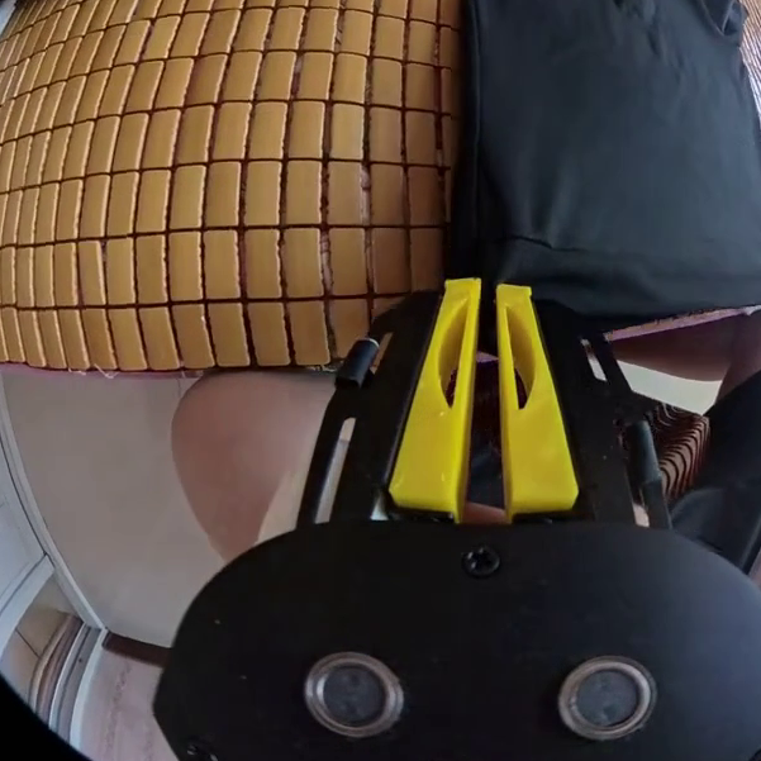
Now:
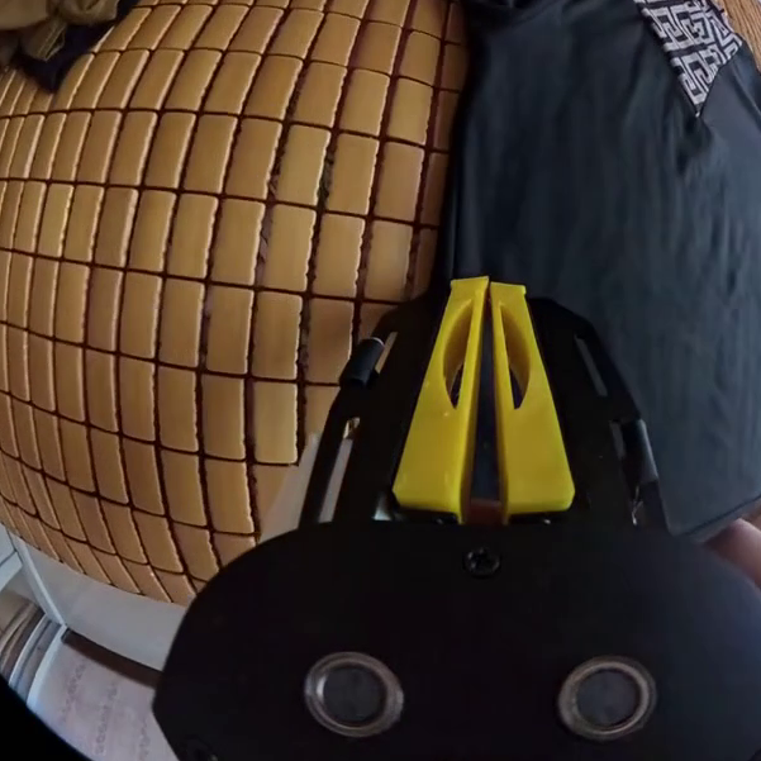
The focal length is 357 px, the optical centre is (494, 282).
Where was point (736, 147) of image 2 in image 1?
[668, 3]
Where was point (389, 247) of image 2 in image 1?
[424, 24]
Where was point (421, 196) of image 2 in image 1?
[441, 1]
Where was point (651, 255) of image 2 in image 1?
[605, 51]
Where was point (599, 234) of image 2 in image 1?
[563, 32]
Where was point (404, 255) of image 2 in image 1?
[435, 28]
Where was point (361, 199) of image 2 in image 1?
[404, 0]
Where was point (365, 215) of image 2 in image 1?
[407, 8]
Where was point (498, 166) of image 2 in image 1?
out of view
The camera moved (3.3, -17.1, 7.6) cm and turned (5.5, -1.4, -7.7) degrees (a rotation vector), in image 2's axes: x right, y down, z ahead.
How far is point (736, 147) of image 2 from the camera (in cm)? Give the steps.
In image 1: (668, 3)
Lens distortion: too large to triangulate
Estimated depth ≈ 33.4 cm
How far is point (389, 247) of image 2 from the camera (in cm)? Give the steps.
In image 1: (424, 24)
Lens distortion: too large to triangulate
Estimated depth ≈ 18.6 cm
